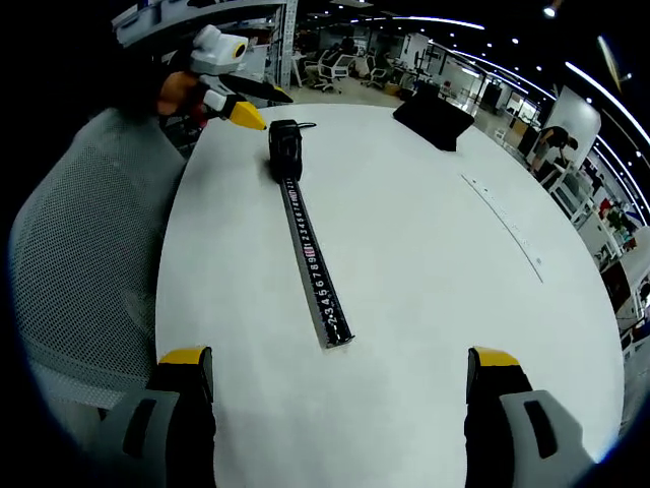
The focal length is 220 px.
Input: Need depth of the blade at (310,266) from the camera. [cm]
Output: 22.2
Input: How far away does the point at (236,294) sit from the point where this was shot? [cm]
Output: 20.6
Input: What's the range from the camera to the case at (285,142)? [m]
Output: 0.277
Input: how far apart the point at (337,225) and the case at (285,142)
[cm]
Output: 14.2
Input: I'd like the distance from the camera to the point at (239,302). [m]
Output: 0.202
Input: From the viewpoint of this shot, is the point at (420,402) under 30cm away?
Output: yep
